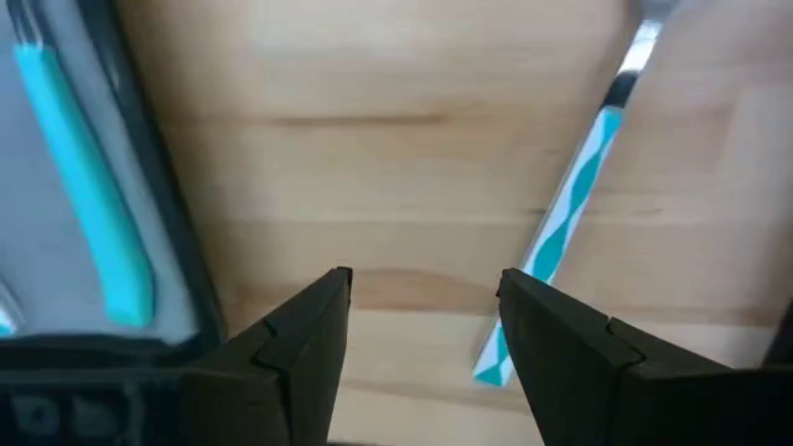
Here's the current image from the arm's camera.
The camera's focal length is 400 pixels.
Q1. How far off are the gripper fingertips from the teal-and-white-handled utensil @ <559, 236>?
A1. ~6.1 cm.

